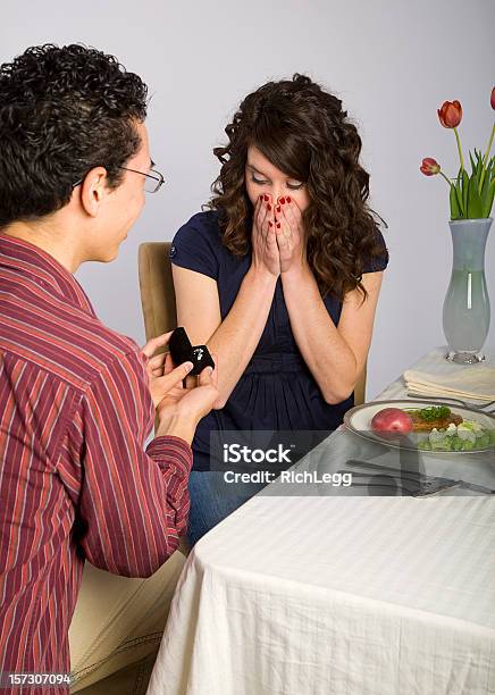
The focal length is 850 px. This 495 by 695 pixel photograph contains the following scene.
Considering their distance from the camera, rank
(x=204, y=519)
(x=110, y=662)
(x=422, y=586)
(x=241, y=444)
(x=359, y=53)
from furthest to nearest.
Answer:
(x=359, y=53) > (x=241, y=444) > (x=204, y=519) > (x=110, y=662) > (x=422, y=586)

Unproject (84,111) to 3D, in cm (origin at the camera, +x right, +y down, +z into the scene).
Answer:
(-18, -26, 92)

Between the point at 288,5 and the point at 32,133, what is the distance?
2476mm

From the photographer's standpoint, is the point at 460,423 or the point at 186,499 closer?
the point at 186,499

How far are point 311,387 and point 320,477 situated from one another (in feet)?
2.37

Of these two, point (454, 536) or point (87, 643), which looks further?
point (87, 643)

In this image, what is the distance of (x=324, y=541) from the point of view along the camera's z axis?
936 millimetres

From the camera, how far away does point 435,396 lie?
151cm

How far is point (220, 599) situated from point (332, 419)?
1.01 m

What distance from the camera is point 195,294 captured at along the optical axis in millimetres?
1754

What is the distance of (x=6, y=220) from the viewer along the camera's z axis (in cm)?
95

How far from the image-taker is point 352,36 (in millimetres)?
3283

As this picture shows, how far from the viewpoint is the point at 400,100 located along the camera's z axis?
3.40 m

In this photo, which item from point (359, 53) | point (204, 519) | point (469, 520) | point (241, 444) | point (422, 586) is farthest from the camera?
point (359, 53)

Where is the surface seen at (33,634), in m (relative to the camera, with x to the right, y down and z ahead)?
(-0.24, 0.32, 0.94)

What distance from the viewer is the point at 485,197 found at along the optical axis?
70.1 inches

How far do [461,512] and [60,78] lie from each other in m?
0.67

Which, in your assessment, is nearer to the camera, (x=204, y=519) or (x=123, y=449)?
(x=123, y=449)

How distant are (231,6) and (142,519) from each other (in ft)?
8.02

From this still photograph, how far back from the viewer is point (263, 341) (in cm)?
182

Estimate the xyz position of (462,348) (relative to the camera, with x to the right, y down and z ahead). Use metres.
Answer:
(0.46, 0.00, 1.82)

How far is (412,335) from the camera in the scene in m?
3.67

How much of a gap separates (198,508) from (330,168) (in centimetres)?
73
